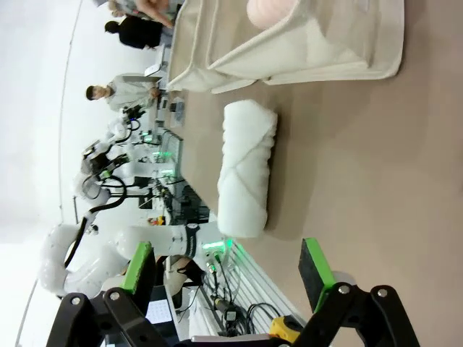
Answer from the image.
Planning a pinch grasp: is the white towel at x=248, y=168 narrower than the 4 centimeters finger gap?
no
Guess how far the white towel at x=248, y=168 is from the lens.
38.6 centimeters
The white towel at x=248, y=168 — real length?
21.5 centimeters
